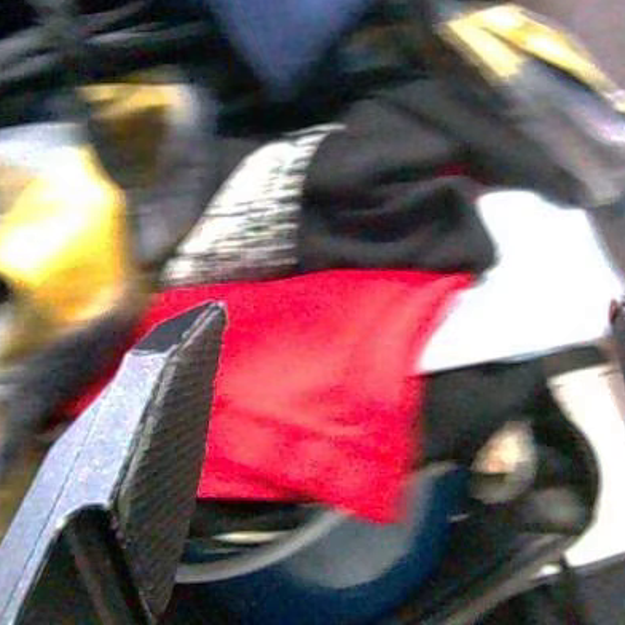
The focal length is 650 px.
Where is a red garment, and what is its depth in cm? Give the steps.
Location: (297, 369)
Opposite edges: (295, 501), (308, 275)
Size in pixels = √((308 − 295)² + (501 − 275)²) = 226 px
Actual size ≈ 6.8 cm
Distance = focal length × actual size / size in pixels = 650 × 6.8 / 226 = 19.6 cm
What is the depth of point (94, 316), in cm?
18.2
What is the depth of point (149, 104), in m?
0.203
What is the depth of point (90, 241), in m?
0.180
